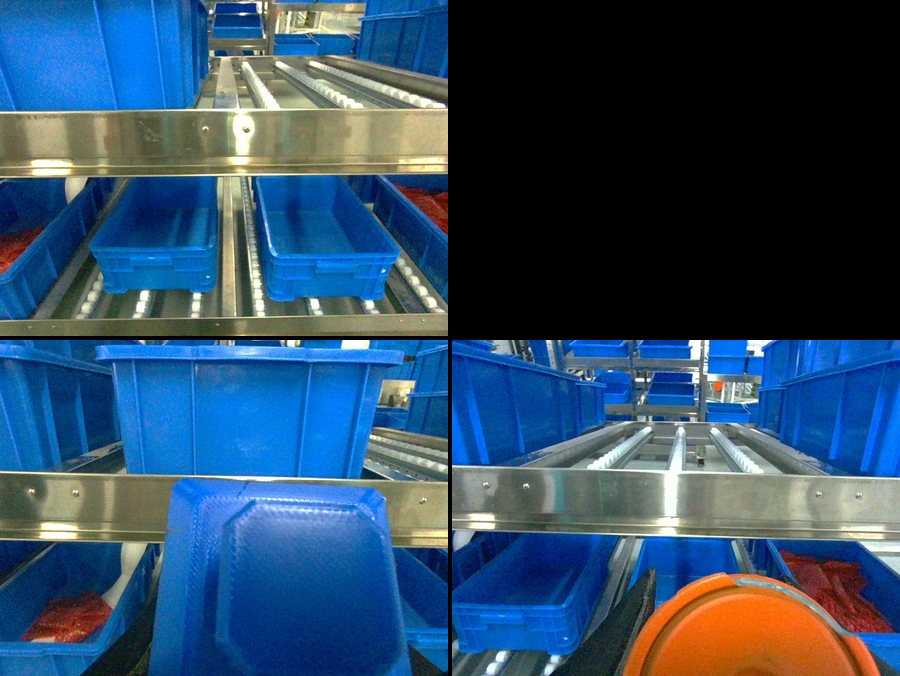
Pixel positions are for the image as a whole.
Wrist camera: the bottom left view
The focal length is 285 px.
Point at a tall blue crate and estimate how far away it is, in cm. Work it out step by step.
Position in the image: (238, 417)
Edge pixels: (118, 406), (375, 411)
Size in pixels = sqrt((375 - 118)^2 + (411 - 406)^2) = 257 px
True size ≈ 31.2 cm
Distance from the camera = focal length * true size / size in pixels = 285 * 31.2 / 257 = 34.6 cm
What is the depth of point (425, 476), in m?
0.58
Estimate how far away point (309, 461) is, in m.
0.37
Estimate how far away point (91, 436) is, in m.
0.51
